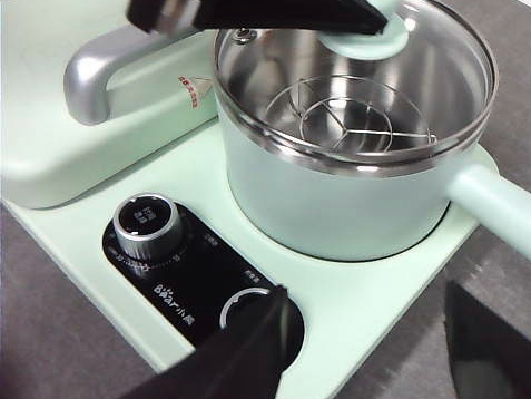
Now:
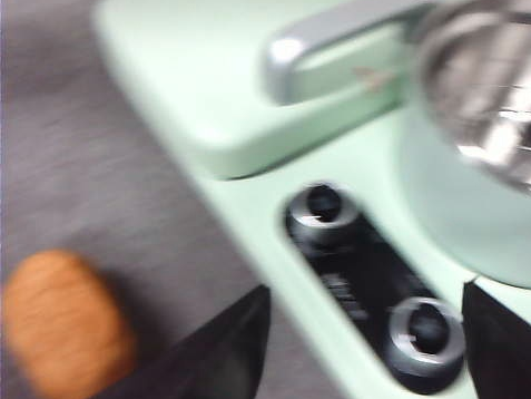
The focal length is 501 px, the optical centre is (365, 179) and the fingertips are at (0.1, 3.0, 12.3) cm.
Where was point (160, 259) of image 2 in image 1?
out of view
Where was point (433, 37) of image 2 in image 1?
[227, 45]
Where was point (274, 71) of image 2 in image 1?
[76, 91]
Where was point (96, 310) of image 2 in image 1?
out of view
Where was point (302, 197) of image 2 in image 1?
[124, 214]
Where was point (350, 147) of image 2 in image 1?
[179, 155]
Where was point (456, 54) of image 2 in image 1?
[256, 57]
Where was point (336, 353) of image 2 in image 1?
[163, 362]
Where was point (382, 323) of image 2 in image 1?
[211, 324]
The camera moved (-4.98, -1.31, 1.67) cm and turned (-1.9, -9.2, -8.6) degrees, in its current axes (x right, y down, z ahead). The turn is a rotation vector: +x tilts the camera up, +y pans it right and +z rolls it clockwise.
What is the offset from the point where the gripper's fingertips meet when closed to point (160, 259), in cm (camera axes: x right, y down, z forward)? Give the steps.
Same point in image 1: out of view, so can't triangulate
Depth ≈ 32.5 cm
Right of the camera = (x - centre x) × depth / focal length = (160 - 365) × 32.5 / 501 = -13.3 cm
Down from the camera = (y - centre y) × depth / focal length = (259 - 179) × 32.5 / 501 = 5.2 cm
From the fingertips = (right, down, depth) - fingertips = (-13.3, 5.2, 32.5) - (0.1, 3.0, 12.3) = (-13.4, 2.2, 20.2) cm
Between the fingers? no
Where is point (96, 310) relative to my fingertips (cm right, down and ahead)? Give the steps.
Same point in image 1: out of view, so can't triangulate
Depth ≈ 26.0 cm
Right of the camera ≈ -13.8 cm
Down from the camera ≈ 6.7 cm
From the fingertips = (right, down, depth) - fingertips = (-13.8, 6.7, 26.0) - (0.1, 3.0, 12.3) = (-13.9, 3.7, 13.7) cm
Between the fingers? no
